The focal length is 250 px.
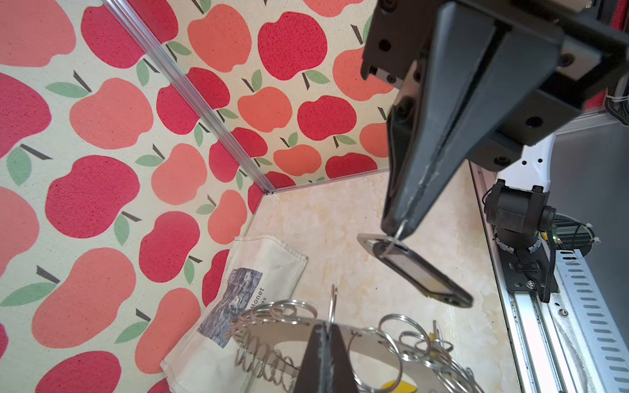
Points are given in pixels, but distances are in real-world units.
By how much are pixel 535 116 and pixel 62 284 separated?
760 mm

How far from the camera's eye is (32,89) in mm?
527

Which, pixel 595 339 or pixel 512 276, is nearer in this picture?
pixel 595 339

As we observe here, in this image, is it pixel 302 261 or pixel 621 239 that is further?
pixel 302 261

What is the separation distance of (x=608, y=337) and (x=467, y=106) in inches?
19.36

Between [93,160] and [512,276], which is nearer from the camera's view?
[512,276]

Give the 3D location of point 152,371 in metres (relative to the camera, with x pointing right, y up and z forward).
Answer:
(-0.392, -0.398, 0.629)

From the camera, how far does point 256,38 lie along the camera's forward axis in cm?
63.6

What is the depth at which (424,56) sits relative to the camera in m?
0.10

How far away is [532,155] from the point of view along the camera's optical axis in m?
0.36

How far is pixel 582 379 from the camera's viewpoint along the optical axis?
0.33m

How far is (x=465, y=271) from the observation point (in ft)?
1.57

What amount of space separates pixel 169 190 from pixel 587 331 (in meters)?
0.92

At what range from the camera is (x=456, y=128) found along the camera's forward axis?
0.285 ft

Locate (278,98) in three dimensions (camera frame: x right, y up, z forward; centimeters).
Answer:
(-10.5, 27.4, 74.5)

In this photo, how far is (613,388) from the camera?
0.31m

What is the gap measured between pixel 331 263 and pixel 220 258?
15.81 inches

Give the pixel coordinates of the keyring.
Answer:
(275, 332)
